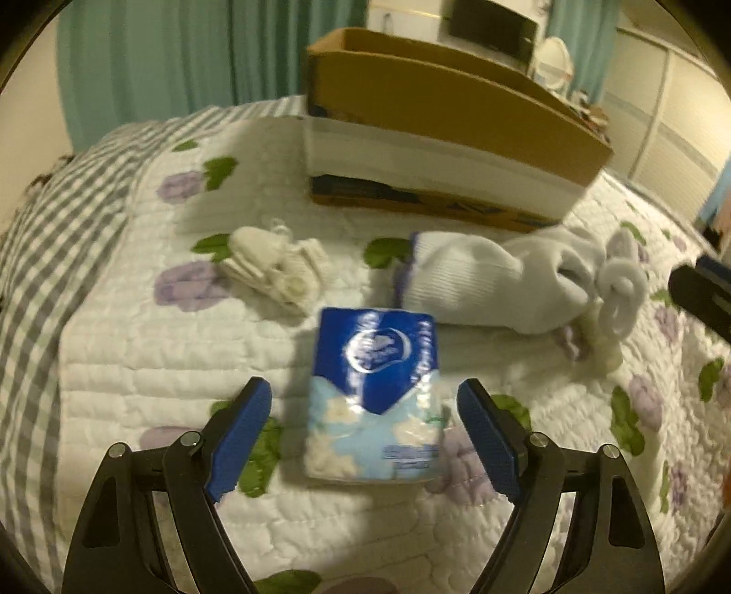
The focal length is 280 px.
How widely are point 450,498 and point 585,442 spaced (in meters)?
0.08

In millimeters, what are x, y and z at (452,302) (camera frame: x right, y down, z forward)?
(42, -2, 127)

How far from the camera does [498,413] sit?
0.271 ft

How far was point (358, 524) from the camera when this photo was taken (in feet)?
0.30

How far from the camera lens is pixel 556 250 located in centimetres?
11.0

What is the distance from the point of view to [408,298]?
12.9 cm

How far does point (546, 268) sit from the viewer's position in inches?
4.16

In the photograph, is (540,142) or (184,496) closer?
(184,496)

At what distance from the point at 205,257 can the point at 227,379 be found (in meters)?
0.08

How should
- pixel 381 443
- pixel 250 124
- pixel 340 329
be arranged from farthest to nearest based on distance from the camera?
1. pixel 250 124
2. pixel 340 329
3. pixel 381 443

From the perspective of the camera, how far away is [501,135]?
0.13 m

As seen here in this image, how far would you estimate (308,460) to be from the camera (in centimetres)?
8.9

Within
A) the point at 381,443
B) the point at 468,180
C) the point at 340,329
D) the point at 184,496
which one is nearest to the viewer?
the point at 184,496

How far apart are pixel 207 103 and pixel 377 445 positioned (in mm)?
1721

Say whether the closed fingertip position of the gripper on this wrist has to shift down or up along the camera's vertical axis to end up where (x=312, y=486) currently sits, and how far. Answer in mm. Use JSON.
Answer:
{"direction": "down", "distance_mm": 38}

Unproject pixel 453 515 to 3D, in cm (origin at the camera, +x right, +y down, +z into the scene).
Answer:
(4.0, 9.2, 9.5)

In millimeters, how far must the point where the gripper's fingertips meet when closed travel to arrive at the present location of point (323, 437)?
42

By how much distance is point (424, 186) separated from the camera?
17.0 centimetres

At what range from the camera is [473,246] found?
0.443 ft

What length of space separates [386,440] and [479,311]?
0.07 meters

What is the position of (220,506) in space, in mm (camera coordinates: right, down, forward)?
(-58, 81, 83)

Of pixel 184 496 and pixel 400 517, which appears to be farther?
pixel 400 517

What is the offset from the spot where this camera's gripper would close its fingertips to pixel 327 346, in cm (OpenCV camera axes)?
(-1.4, -1.9, -1.9)

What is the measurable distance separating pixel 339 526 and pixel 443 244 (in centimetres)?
14.3

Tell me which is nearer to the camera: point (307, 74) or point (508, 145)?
point (307, 74)

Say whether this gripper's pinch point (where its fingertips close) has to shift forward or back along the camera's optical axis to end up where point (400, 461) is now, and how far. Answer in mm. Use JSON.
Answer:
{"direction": "back", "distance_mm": 40}

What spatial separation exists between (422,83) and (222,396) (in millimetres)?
179
